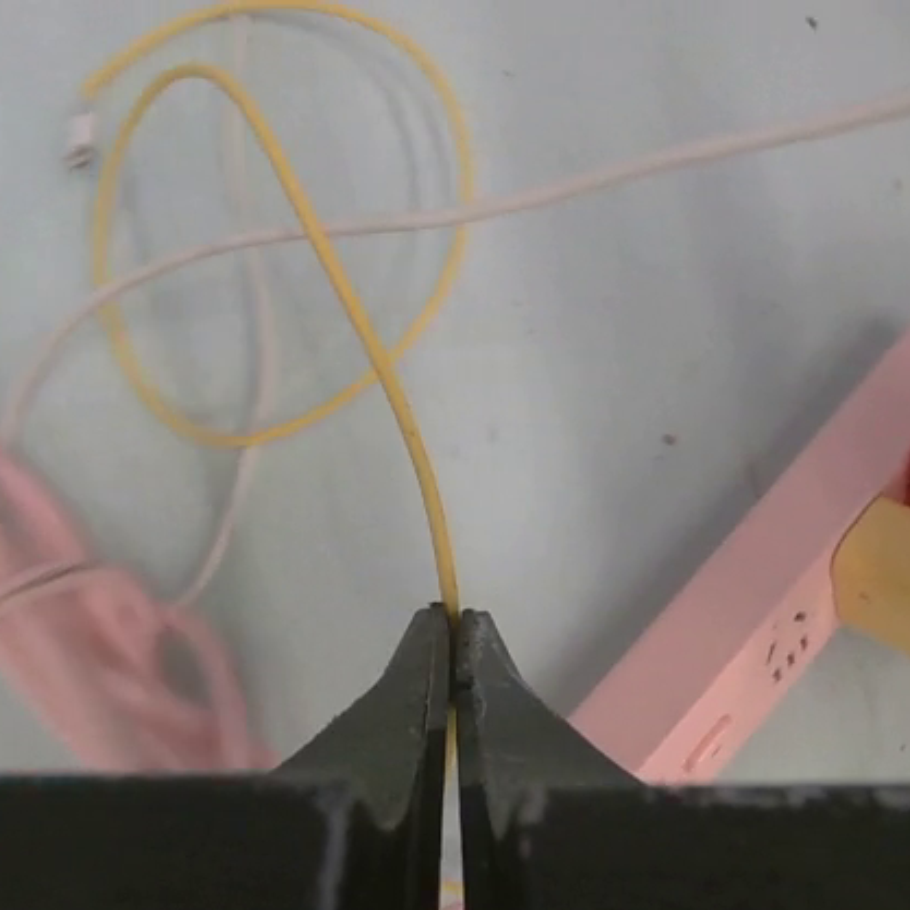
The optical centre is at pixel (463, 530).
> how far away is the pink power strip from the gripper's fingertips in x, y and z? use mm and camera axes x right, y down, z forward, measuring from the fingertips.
(67, 24, 71)
